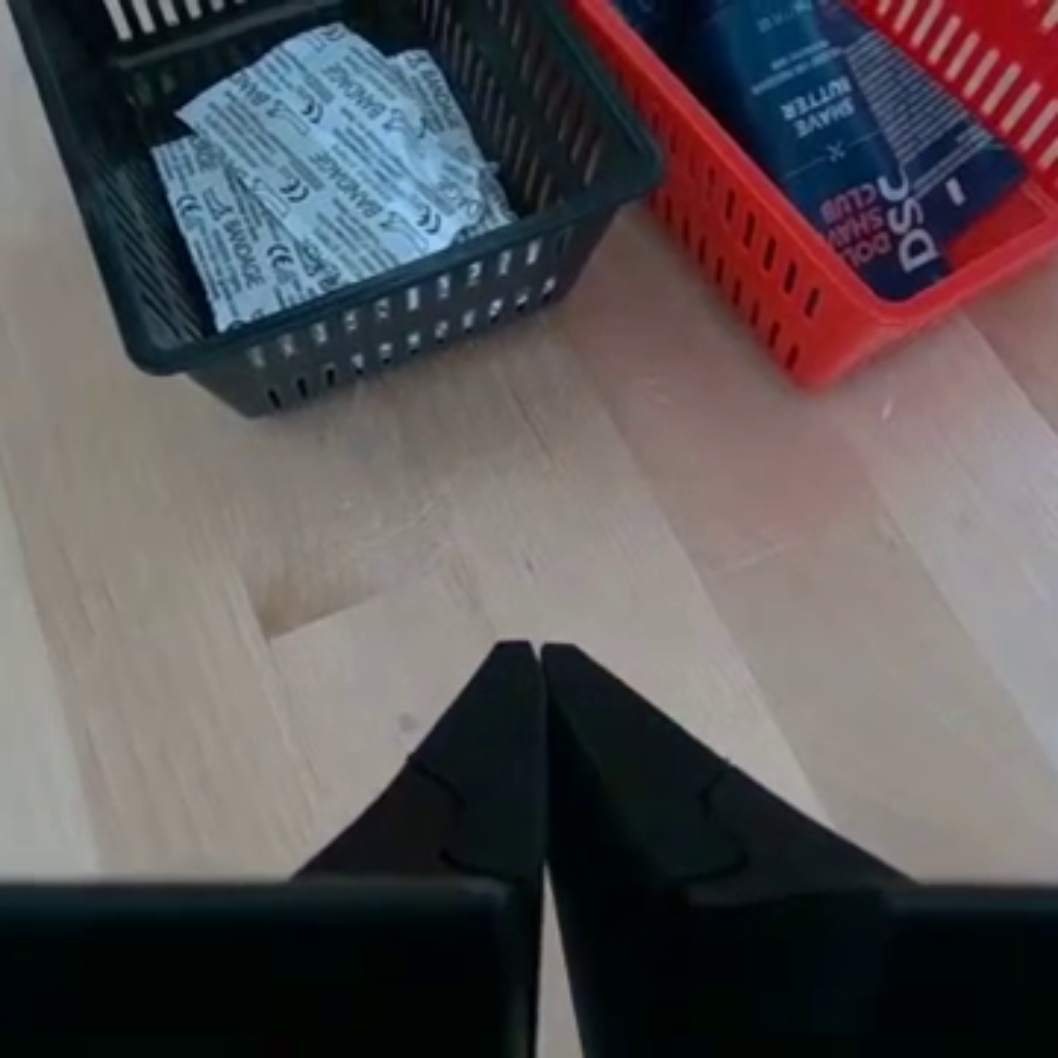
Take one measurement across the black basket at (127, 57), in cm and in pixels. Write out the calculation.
Actual span ≈ 10.8 cm
Edge pixels: (80, 207), (618, 207)
Span in the image = 618 − 80 = 538 px
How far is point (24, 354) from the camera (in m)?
0.243
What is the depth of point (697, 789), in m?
0.071
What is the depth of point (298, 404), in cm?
23.3
